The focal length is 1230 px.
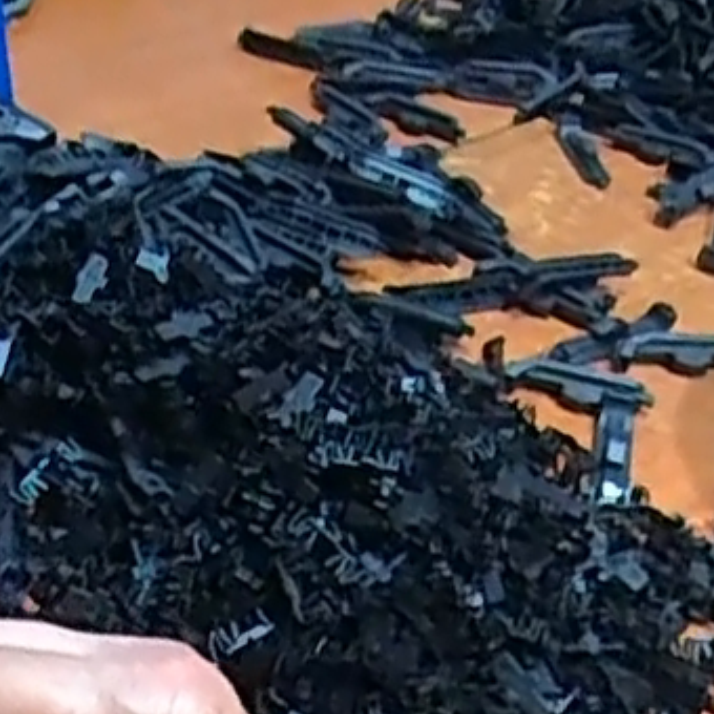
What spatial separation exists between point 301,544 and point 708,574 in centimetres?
18.5

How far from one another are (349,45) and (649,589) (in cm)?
53.3

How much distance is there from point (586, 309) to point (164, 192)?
0.786ft

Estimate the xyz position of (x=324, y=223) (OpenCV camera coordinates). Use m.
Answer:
(-0.018, -0.075, 0.685)

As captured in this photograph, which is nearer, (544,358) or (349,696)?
(349,696)

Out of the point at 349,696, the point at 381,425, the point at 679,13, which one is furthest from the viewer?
the point at 679,13

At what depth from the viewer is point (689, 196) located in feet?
2.52

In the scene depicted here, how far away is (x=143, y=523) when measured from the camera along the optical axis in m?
0.49

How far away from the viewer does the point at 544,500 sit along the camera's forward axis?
512 mm

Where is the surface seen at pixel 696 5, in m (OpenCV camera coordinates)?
(0.269, -0.279, 0.955)

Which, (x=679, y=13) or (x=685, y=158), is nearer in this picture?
(x=685, y=158)

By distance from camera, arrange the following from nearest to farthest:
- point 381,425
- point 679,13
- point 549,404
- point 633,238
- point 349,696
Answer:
point 349,696, point 381,425, point 549,404, point 633,238, point 679,13

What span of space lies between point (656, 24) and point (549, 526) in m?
0.56

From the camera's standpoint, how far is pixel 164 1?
3.236 feet

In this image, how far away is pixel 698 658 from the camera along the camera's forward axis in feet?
1.63

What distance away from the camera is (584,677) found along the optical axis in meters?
0.46

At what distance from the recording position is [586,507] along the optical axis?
0.55 metres

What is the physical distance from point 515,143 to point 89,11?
370 millimetres

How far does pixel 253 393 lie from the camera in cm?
48.4

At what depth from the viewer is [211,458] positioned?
19.24 inches

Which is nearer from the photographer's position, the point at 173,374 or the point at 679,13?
the point at 173,374

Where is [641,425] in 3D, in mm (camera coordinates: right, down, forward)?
(143, 34, 618)
